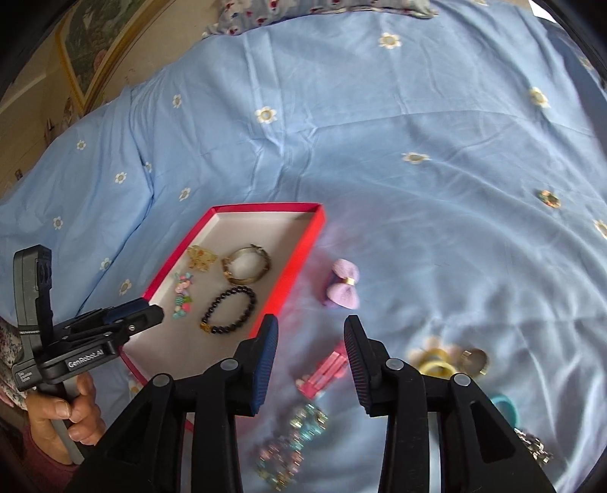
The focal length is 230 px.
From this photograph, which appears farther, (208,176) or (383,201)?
(208,176)

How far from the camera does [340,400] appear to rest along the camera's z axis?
14.9 centimetres

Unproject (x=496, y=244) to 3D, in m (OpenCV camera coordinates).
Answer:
(0.187, -0.015, 0.176)

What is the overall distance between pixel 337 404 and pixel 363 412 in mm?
20

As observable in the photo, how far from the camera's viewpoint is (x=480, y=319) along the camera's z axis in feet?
0.49

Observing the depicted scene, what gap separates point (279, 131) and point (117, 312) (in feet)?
1.46

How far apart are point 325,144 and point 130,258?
567 mm

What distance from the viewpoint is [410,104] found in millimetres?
340

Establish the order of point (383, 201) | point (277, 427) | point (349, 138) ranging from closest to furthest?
point (277, 427), point (383, 201), point (349, 138)

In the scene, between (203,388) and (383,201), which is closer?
(203,388)

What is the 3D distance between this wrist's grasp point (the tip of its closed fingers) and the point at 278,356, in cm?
8.5

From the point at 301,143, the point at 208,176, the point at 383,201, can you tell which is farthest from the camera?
the point at 208,176

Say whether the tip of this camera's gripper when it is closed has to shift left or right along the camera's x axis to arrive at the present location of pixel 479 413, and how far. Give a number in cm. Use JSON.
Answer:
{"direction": "right", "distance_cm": 5.3}

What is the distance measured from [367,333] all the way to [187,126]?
0.68 m

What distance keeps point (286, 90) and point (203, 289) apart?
443mm

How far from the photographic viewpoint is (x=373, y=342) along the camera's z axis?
0.09 metres

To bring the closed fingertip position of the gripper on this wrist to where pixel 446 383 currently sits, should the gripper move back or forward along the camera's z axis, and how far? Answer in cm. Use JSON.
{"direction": "back", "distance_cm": 6.3}

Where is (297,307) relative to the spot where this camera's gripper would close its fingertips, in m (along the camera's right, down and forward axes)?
(-0.012, 0.010, 0.097)

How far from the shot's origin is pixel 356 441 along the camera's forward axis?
121mm

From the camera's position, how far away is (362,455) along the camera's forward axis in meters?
0.11

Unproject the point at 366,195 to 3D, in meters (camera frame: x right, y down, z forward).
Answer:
(0.077, -0.085, 0.293)

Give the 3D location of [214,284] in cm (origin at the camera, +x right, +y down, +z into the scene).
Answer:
(-12.2, 3.1, 28.8)

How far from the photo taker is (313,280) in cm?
24.5

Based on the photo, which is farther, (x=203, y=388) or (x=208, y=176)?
(x=208, y=176)

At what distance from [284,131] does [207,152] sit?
0.778 ft

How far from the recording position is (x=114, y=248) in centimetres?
55.7

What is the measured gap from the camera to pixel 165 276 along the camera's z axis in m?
0.31
